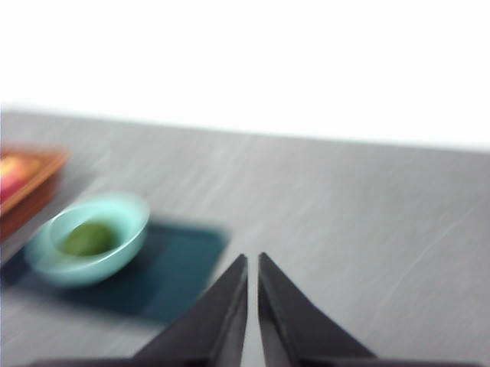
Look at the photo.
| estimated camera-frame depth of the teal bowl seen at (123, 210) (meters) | 0.468 |
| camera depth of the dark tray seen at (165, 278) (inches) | 17.0 |
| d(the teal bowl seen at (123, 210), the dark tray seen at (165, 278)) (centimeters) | 11.1 |
